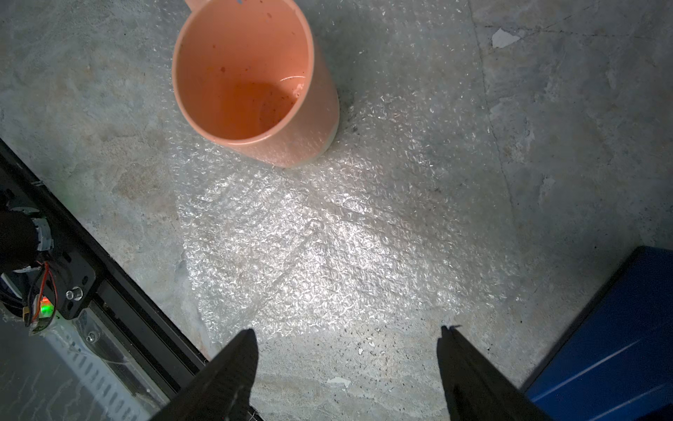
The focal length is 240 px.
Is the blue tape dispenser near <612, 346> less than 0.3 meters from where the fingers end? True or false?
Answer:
True
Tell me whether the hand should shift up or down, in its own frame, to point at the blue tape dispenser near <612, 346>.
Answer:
Down
